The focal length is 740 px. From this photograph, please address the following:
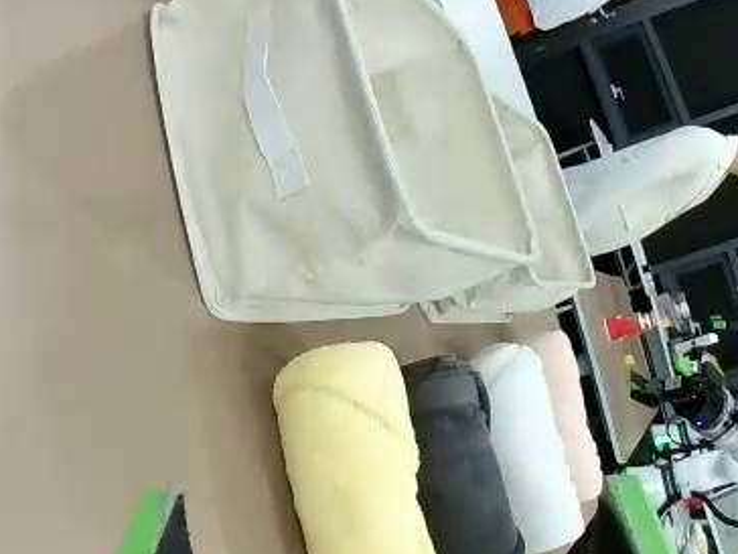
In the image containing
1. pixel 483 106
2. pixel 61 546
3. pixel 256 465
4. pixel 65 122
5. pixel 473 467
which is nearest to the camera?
pixel 61 546

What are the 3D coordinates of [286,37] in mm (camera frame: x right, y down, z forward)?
(-47, -137, 404)

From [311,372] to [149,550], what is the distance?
0.981ft

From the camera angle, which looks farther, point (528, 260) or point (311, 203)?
point (528, 260)

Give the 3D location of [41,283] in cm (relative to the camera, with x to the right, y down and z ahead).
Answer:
(-15.2, 0.2, 31.8)

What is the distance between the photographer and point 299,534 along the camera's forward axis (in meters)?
0.426

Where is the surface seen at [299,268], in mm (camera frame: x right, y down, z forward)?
(-39, -5, 406)

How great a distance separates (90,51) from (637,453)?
8.043 ft

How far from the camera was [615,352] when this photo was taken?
8.036 ft

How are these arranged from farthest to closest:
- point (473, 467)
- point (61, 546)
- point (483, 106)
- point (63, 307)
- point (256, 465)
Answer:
point (483, 106), point (473, 467), point (256, 465), point (63, 307), point (61, 546)

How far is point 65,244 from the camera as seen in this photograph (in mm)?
340

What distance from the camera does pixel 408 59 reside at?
632 millimetres

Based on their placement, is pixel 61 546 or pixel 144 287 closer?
pixel 61 546

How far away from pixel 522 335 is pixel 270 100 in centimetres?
65.6

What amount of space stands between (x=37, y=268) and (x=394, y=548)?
241mm

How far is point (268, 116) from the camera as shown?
40.4 cm

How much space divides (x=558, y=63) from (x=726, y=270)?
162.1 cm

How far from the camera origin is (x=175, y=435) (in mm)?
364

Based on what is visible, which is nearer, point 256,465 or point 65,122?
point 65,122

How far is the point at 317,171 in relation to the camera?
0.390 metres

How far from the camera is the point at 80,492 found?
0.299 m

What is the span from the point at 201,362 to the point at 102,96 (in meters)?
0.162

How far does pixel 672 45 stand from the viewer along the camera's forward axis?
3.958m
